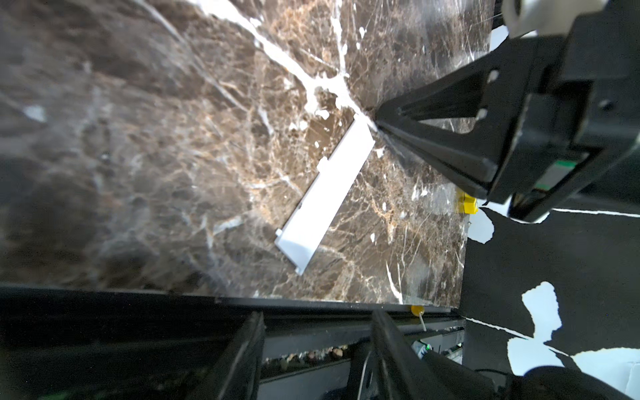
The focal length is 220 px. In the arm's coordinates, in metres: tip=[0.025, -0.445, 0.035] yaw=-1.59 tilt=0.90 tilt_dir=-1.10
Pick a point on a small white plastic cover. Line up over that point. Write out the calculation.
Small white plastic cover: pixel (305, 228)
Going straight down, the gripper lands at: (283, 302)
Gap right in the image ≈ 0.016 m
Gap up in the image ≈ 0.031 m
Image right, in the arm's axes = (cos(yaw), sin(yaw)) = (cos(-1.59), sin(-1.59)) = (-0.019, -1.000)
Image up, in the arm's axes = (-sin(yaw), cos(yaw)) = (1.000, -0.019)
Move = gap right * image right + gap up * image up = 0.016 * (-0.019, -1.000) + 0.031 * (1.000, -0.019) = (0.031, -0.017) m
New position = tip + move = (0.025, -0.445) + (0.031, -0.017) = (0.056, -0.462) m
Length of the move = sqrt(0.031^2 + (-0.017)^2) = 0.035 m
Lined up before the move (within 0.02 m)? 0.035 >= 0.02, so no
